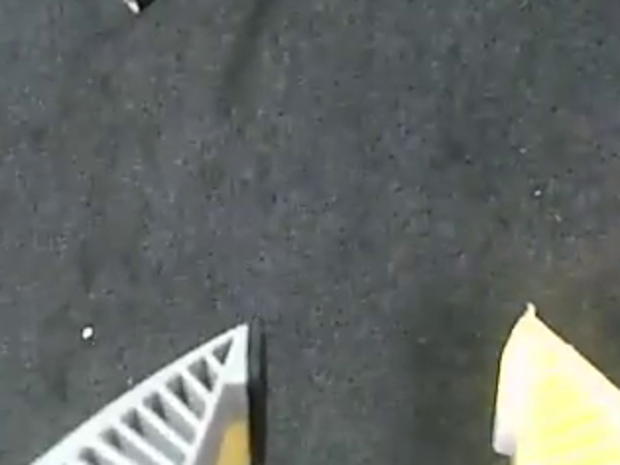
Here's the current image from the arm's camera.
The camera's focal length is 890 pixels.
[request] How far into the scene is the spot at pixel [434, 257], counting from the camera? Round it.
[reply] roughly 6 in
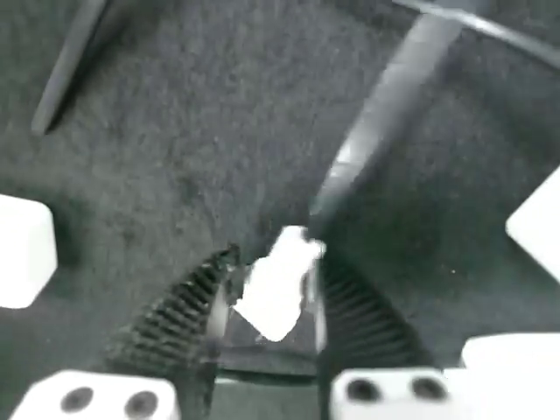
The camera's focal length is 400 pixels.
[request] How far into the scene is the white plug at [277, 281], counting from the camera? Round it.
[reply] roughly 5 in
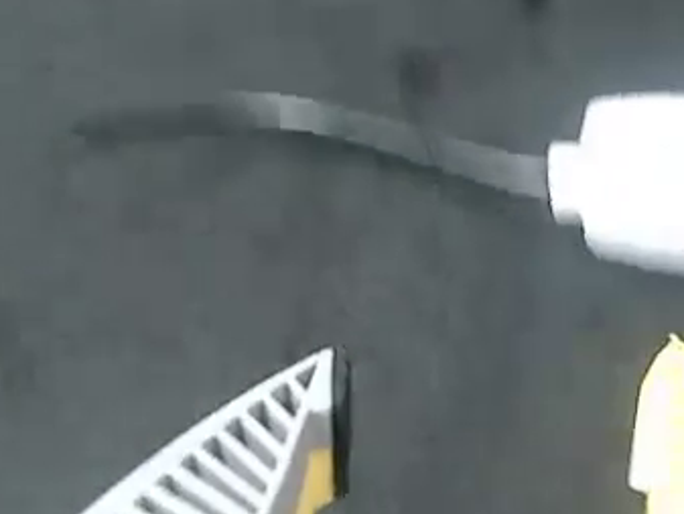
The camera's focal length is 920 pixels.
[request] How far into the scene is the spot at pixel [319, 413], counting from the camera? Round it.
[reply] roughly 4 in
